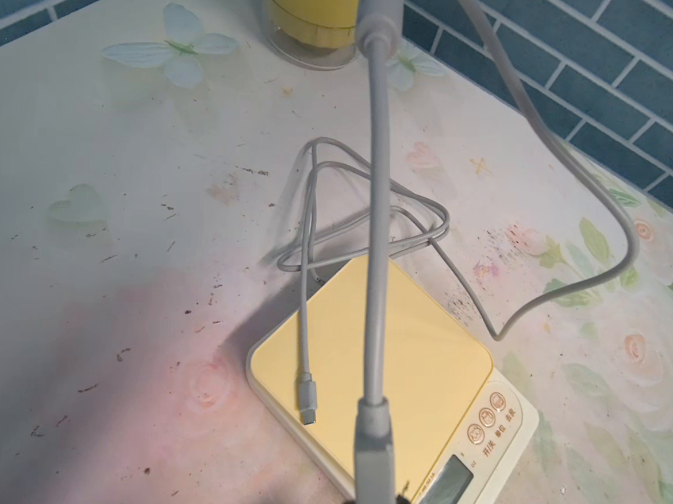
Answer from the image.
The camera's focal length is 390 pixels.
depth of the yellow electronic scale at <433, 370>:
24 cm
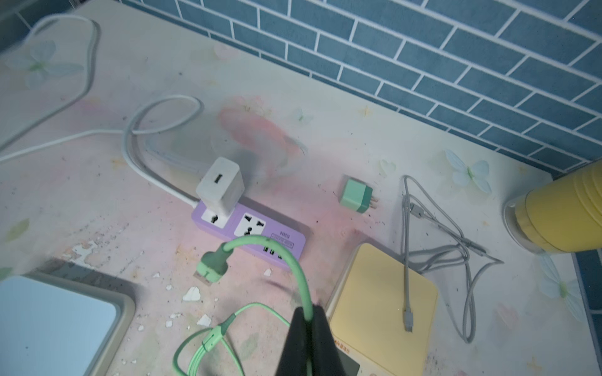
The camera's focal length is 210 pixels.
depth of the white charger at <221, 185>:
26 cm
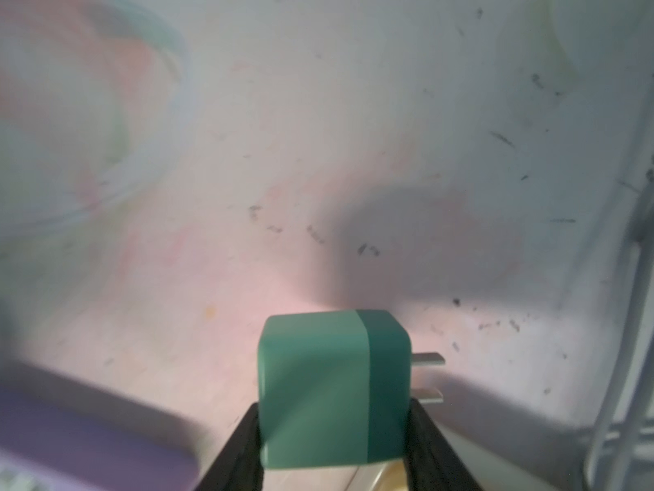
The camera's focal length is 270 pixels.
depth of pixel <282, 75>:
12 cm
